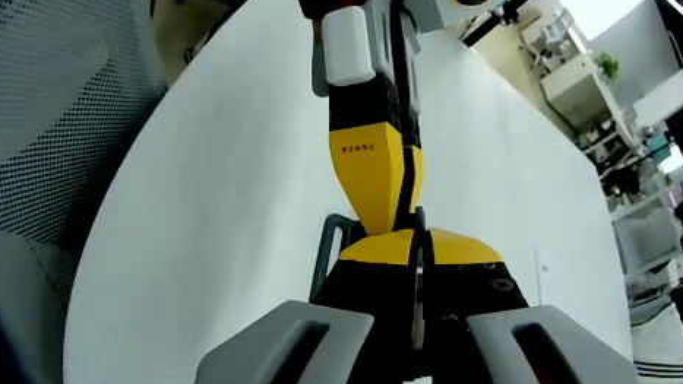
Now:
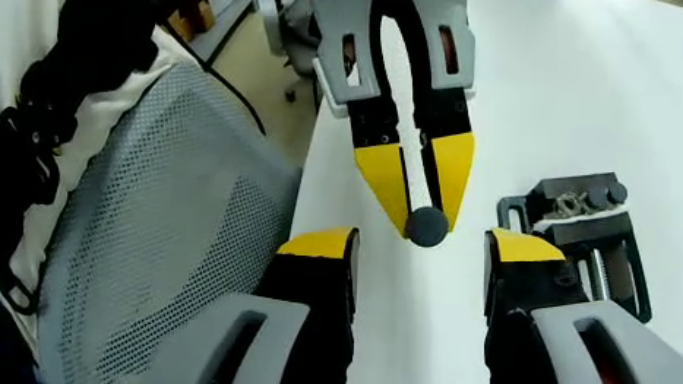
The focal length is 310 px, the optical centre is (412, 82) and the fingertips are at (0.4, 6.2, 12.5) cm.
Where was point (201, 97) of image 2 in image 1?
out of view
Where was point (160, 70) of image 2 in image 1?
out of view
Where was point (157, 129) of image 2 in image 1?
out of view
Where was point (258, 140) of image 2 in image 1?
[147, 38]
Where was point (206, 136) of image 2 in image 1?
[106, 6]
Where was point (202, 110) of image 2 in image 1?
out of view
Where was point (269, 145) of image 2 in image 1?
[150, 43]
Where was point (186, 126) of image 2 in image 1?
out of view
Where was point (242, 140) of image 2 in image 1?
[133, 30]
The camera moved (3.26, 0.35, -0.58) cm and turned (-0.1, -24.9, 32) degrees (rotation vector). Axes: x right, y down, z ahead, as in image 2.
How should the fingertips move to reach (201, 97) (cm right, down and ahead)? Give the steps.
In image 1: out of view, so can't triangulate
Depth: about 20.6 cm
Right of the camera: about -16.9 cm
Down from the camera: about 1.2 cm
Offset = (right, down, depth) - fingertips = (-16.9, 1.2, 20.6) - (0.4, 6.2, 12.5) = (-17.3, -5.0, 8.1) cm
Between the fingers? no
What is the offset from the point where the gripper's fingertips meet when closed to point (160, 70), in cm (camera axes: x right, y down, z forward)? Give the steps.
In image 1: out of view, so can't triangulate
Depth: about 18.3 cm
Right of the camera: about -19.7 cm
Down from the camera: about -0.9 cm
Offset = (right, down, depth) - fingertips = (-19.7, -0.9, 18.3) - (0.4, 6.2, 12.5) = (-20.1, -7.1, 5.8) cm
Between the fingers? no
